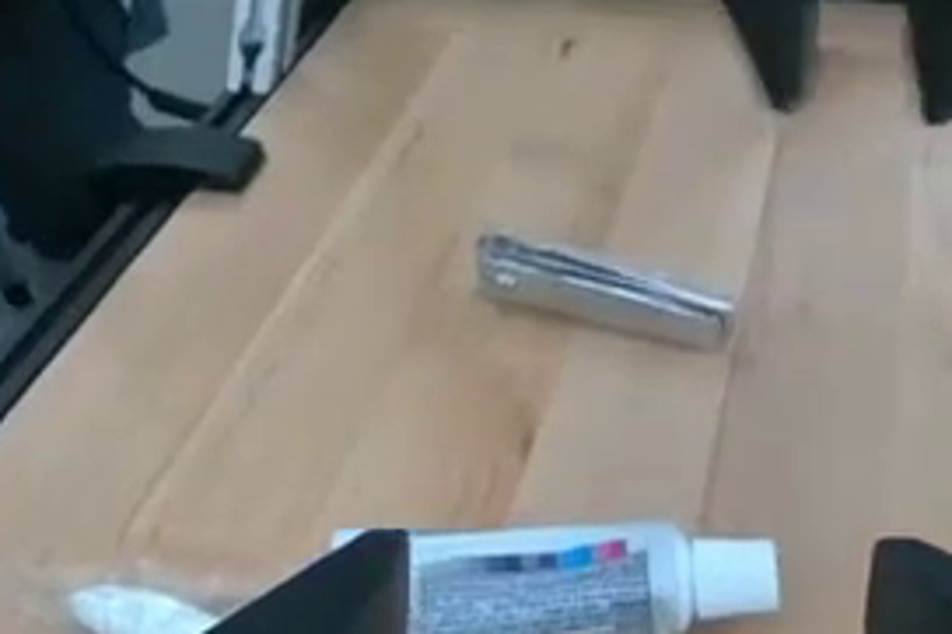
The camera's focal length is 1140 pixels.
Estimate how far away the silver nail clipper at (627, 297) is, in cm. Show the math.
Real span ≈ 7.8 cm
Endpoints: (476, 260), (734, 324)
Span in pixels = √((734 - 476)² + (324 - 260)²) = 266 px
Depth = focal length × real span / span in pixels = 1140 × 7.8 / 266 = 33.4 cm
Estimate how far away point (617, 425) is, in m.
0.30
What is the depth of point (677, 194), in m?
0.38
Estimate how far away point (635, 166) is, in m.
0.39
